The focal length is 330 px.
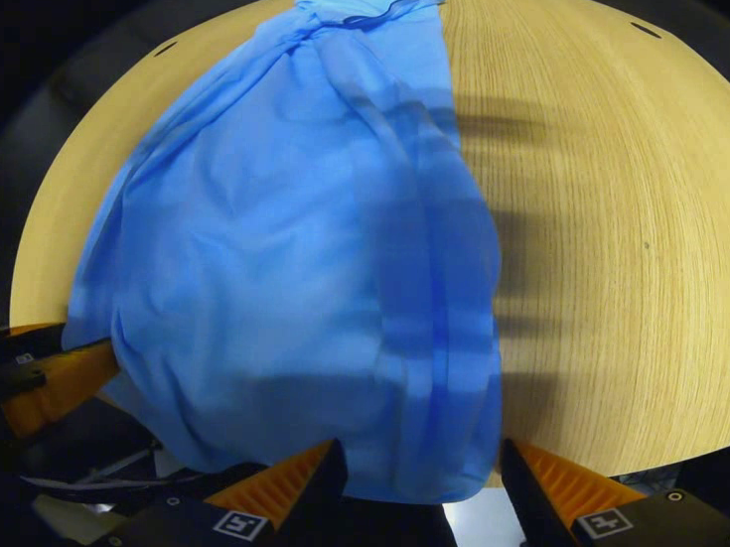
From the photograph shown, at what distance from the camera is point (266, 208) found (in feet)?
0.487

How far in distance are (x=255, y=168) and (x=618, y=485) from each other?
22.6 centimetres

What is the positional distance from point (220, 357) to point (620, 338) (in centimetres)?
19.4

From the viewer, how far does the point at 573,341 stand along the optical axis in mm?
114

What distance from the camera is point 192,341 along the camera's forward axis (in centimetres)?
15.0

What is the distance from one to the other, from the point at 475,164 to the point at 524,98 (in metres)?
0.071

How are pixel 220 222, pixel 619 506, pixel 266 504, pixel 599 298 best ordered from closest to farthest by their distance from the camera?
pixel 619 506 → pixel 266 504 → pixel 599 298 → pixel 220 222

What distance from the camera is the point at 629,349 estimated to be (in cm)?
10.4

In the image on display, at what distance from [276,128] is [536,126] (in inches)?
5.55

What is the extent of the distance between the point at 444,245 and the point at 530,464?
0.108 meters

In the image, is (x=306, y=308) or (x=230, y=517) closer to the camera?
(x=230, y=517)

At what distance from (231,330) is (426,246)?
102 millimetres

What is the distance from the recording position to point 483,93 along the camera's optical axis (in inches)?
5.96

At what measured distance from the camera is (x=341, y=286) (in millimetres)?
136

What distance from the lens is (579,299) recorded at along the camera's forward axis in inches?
4.60

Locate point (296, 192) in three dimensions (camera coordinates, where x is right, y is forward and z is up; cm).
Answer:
(-3.4, 14.6, 4.5)

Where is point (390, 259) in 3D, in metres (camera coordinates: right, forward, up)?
(0.010, 0.128, 0.006)

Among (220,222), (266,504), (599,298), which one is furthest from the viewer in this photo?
(220,222)

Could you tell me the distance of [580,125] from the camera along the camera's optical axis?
0.133 metres

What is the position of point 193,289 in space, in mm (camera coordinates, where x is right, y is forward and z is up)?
(-93, 153, -6)

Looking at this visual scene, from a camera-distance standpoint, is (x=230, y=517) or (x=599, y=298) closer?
(x=230, y=517)

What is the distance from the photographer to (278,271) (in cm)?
14.3

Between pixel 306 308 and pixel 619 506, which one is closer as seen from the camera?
pixel 619 506
